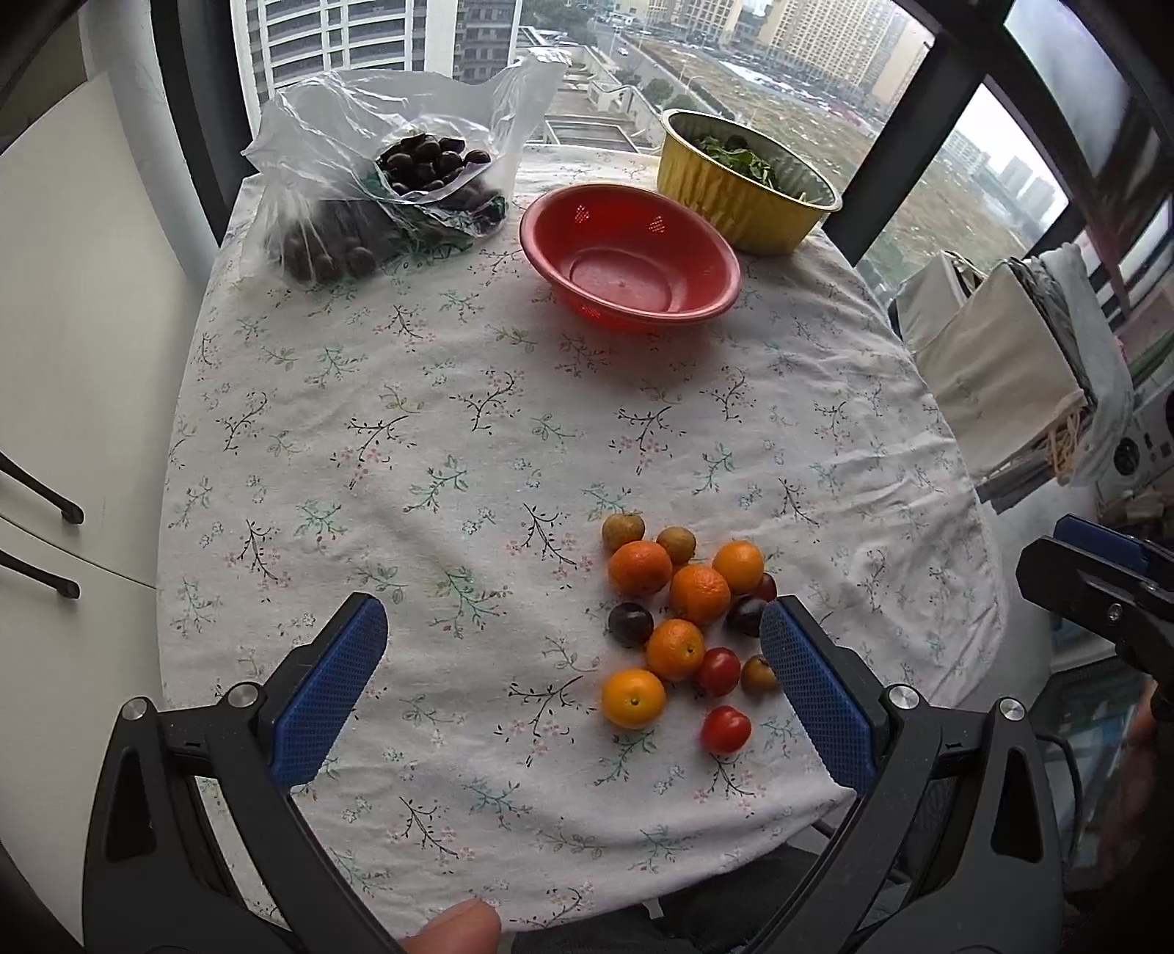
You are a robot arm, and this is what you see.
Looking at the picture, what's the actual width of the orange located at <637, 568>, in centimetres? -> 3.9
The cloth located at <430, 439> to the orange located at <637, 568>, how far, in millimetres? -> 168
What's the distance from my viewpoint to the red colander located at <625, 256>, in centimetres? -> 42.4
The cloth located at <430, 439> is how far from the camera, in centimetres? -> 31.1
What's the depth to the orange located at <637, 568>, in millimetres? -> 264
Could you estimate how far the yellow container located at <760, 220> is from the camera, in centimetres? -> 41.9
